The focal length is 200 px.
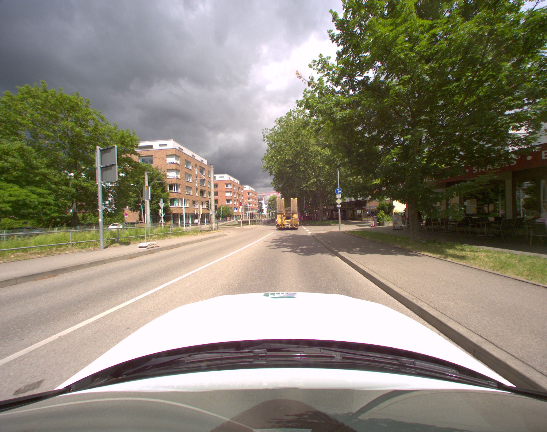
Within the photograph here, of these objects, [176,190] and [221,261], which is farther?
[176,190]

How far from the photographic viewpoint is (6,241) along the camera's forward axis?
24.0 feet

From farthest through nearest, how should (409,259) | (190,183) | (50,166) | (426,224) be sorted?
(190,183) > (50,166) > (426,224) > (409,259)

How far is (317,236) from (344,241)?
120 inches

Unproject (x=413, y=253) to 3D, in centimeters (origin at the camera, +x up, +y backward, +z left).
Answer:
(-128, -685, -457)

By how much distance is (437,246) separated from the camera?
764cm

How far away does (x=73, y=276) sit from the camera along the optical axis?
542 cm

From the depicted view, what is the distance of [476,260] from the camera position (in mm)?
5566

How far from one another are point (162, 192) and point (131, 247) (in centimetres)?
3042

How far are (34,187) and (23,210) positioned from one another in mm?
2184

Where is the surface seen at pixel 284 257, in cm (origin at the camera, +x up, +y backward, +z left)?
(-156, -764, -26)

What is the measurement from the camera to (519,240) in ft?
29.1

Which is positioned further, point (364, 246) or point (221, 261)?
point (364, 246)

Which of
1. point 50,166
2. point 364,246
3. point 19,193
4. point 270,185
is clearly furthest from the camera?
point 270,185

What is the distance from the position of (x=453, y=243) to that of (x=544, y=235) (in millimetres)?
2860

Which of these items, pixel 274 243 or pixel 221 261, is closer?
pixel 221 261

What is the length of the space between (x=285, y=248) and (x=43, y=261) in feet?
28.2

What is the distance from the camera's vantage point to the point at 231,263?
6.79 m

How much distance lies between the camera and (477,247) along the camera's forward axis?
7423 mm

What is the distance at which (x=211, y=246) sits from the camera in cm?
1087

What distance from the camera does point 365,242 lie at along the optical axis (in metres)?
9.90

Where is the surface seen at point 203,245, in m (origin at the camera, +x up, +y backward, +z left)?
(-1.67, -11.30, 4.10)

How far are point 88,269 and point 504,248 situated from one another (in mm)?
14193
